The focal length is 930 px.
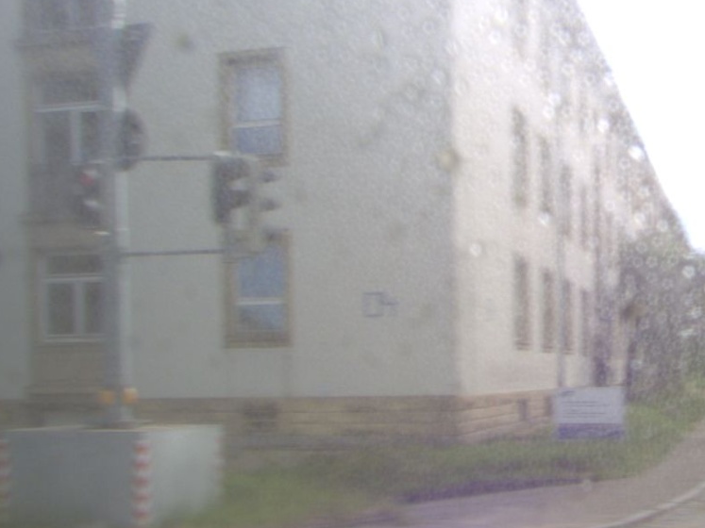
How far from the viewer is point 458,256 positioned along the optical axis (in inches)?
707

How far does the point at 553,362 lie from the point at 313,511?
1740 cm

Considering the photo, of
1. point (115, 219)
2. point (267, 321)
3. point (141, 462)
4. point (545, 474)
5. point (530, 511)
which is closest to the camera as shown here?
point (141, 462)

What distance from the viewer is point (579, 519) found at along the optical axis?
982cm

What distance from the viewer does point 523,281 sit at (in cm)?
2328

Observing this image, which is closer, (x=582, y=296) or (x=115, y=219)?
(x=115, y=219)

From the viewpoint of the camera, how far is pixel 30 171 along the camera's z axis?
21922 millimetres

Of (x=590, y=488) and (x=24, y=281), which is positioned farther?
(x=24, y=281)

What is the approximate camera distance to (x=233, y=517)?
9240mm

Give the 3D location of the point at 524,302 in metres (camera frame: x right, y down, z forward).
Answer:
(4.33, 0.88, 23.21)

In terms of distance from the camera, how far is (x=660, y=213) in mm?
56824

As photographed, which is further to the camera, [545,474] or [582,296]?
[582,296]

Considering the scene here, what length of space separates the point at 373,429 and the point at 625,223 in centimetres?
2596

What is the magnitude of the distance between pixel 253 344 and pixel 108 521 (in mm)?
10803

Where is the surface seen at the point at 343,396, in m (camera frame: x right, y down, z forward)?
(-0.15, 2.51, 18.61)

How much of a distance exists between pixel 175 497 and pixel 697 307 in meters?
28.1

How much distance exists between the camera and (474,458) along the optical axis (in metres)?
14.7

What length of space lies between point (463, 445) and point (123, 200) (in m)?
8.46

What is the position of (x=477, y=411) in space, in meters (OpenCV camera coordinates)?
(2.50, 2.84, 18.59)

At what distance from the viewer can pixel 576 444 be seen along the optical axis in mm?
15243

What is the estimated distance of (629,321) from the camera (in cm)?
4205

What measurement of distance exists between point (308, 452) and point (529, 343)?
687 centimetres

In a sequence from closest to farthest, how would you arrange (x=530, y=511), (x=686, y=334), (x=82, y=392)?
(x=530, y=511), (x=82, y=392), (x=686, y=334)
